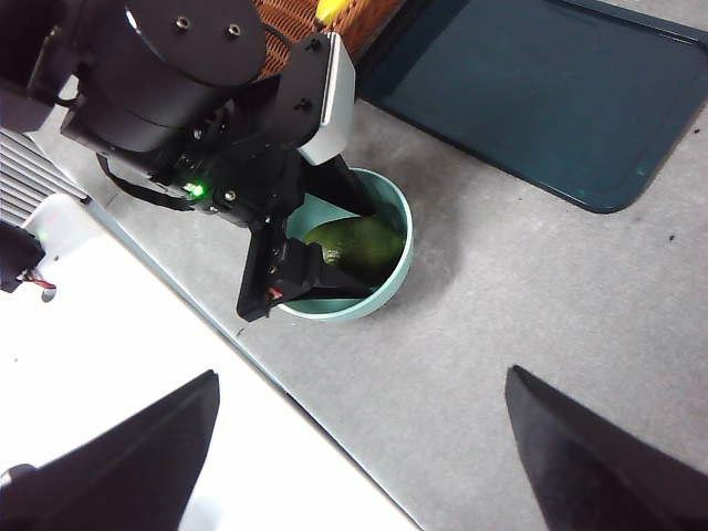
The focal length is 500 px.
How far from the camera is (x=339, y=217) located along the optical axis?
395 millimetres

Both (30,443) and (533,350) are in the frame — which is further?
(30,443)

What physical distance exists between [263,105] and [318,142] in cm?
3.5

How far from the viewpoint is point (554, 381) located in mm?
331

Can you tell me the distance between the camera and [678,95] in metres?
0.36

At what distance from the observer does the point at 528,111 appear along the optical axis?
1.306 ft

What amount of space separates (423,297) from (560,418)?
11.23 inches

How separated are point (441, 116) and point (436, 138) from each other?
20mm

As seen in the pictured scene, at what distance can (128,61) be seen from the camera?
188mm

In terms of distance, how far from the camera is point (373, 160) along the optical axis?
0.43 m

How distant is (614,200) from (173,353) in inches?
14.60

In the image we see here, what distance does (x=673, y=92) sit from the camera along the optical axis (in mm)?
365

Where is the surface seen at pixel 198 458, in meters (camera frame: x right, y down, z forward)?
(-0.036, 0.042, 0.109)

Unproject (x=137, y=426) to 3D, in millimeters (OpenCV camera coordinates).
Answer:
(-41, 30, 92)

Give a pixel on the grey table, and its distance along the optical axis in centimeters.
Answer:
(531, 300), 35.3 centimeters

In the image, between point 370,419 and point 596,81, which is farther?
point 596,81

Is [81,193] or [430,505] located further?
[81,193]

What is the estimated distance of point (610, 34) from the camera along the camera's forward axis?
39.7 centimetres
